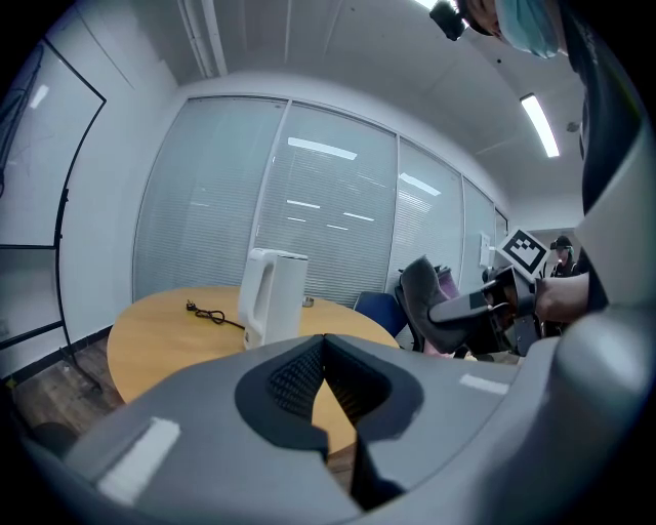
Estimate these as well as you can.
Operator: What's the camera depth reading for point [328, 166]?
Robot: 109.9 centimeters
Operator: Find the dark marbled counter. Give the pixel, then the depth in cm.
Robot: I don't see any dark marbled counter in this image.
Operator: Along the viewing direction, how far away is point [261, 211]?
Robot: 101.2 centimeters
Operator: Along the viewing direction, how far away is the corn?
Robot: I don't see any corn in this image.
